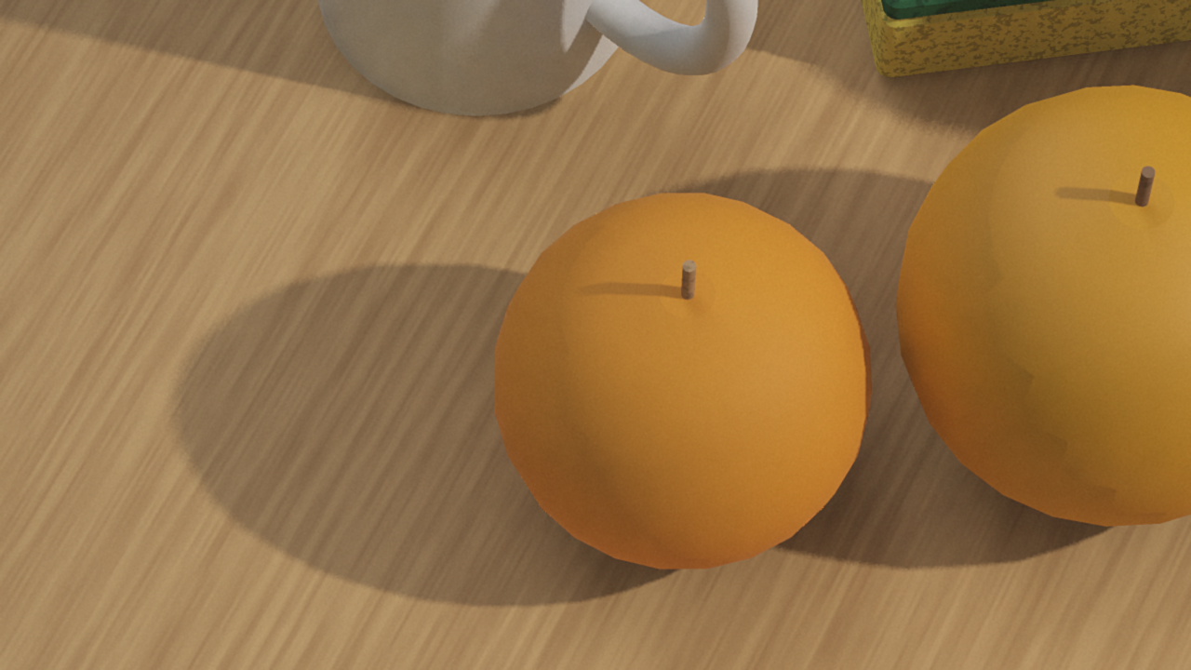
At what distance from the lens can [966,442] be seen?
85.0 cm

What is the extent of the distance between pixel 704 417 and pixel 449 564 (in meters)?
0.076

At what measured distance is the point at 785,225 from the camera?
854 mm

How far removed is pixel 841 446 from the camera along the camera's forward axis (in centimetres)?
84.5

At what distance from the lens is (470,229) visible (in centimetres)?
91.5

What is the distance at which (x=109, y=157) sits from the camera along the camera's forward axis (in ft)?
3.026

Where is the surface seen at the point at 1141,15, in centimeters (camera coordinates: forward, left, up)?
(92.6, -11.1, 6.5)

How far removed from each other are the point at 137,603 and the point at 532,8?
140 millimetres

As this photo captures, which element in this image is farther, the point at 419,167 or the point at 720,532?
the point at 419,167

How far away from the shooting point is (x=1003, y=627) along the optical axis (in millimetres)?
873

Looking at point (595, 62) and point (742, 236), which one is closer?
point (742, 236)

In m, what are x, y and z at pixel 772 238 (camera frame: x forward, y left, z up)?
(0.845, -0.033, 0.018)

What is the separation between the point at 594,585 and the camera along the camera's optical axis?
0.877m

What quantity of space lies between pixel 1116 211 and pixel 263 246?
0.597 ft

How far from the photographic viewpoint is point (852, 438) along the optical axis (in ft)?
2.784

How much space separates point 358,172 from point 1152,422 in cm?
18.3

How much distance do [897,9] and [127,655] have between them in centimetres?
20.0

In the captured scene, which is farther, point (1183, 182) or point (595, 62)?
point (595, 62)

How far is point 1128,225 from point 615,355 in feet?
0.316

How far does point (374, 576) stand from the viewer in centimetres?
87.7

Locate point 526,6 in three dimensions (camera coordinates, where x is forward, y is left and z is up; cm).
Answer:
(89.6, 1.4, 6.5)
